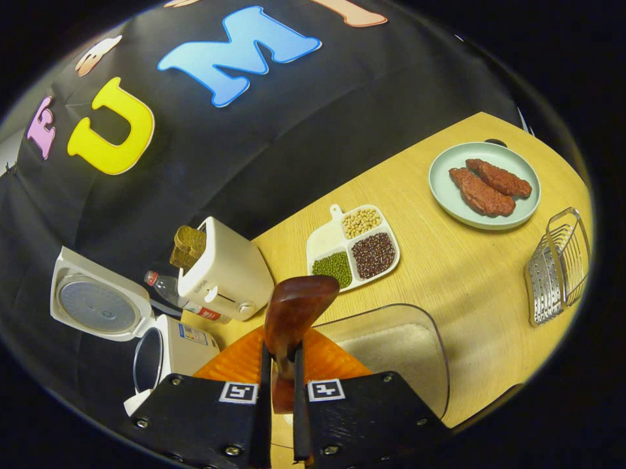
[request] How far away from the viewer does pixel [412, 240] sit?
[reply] Approximately 303 millimeters.
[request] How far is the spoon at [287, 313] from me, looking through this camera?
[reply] Roughly 79 millimeters from the viewpoint.
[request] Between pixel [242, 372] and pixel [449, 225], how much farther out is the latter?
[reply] About 199 millimeters further away.
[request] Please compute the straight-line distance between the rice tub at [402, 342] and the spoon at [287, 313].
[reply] Roughly 209 millimeters.
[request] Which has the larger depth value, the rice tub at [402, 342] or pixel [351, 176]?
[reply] Pixel [351, 176], by depth.
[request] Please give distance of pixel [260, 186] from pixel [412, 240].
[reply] ~422 millimeters
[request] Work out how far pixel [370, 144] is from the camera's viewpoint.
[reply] 511 millimeters from the camera.
